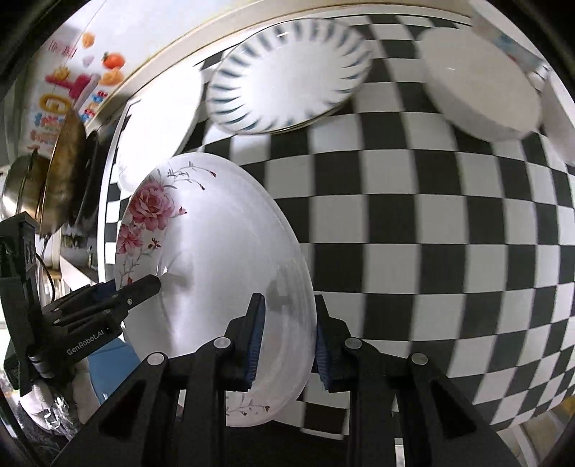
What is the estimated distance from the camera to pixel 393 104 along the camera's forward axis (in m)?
0.154

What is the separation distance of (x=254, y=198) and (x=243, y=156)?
12.1 cm

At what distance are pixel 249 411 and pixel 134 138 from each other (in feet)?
1.405

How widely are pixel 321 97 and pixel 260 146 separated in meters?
0.078

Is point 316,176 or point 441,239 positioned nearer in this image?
point 441,239

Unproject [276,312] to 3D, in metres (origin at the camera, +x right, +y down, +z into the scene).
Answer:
(-0.006, 0.041, 0.128)

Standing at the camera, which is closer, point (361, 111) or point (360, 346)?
point (360, 346)

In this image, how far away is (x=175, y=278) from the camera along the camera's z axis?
171 millimetres

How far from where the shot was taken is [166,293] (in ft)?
0.573

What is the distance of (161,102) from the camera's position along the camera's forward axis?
27.9 cm

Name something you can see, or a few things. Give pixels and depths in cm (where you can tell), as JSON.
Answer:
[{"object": "plate", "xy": [215, 259], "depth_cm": 15.2}, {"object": "steel pot", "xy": [18, 194]}, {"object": "brass pan", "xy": [60, 172]}, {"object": "black-and-white checkered cloth", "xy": [431, 215], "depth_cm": 14.5}]

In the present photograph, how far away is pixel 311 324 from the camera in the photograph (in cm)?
9.4

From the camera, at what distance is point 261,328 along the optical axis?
0.321ft

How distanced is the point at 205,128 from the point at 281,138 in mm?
110

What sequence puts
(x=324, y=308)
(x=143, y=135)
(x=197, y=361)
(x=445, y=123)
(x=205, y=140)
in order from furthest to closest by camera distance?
(x=143, y=135) → (x=205, y=140) → (x=445, y=123) → (x=324, y=308) → (x=197, y=361)

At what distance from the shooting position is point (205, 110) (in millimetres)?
234

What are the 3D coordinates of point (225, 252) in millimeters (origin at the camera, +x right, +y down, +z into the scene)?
(-42, 6, 147)

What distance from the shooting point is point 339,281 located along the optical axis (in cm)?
17.2
